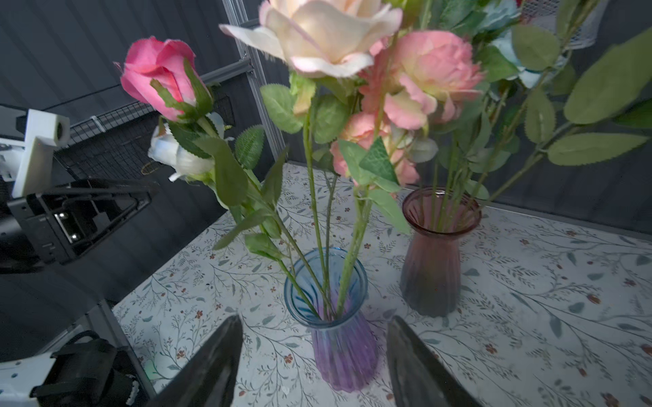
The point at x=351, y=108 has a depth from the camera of 17.9 cm.
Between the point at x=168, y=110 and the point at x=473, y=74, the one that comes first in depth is the point at x=473, y=74.
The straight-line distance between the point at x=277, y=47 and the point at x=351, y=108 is 7.0 cm.
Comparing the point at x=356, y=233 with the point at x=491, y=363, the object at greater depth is the point at x=491, y=363.
